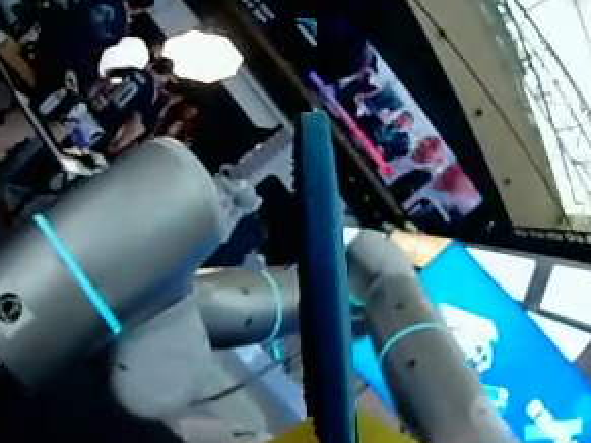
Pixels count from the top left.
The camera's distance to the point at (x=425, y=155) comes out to 6.52 m.
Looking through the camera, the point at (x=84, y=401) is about 0.74 m away.
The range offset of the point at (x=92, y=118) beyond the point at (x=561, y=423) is 1.13 m.
